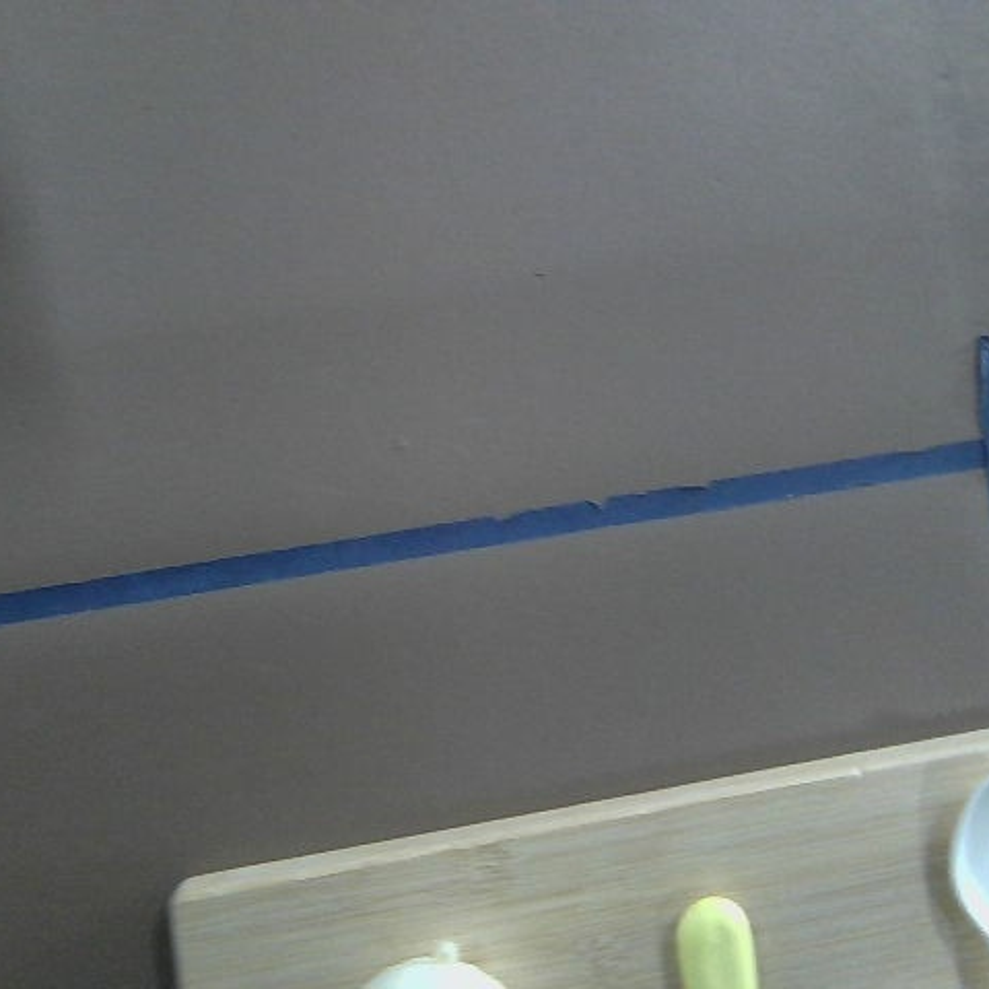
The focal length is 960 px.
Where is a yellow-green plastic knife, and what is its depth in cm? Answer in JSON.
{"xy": [713, 936], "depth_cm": 28.1}
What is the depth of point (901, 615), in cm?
31.6
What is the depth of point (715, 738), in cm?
31.0
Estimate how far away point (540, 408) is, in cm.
31.5
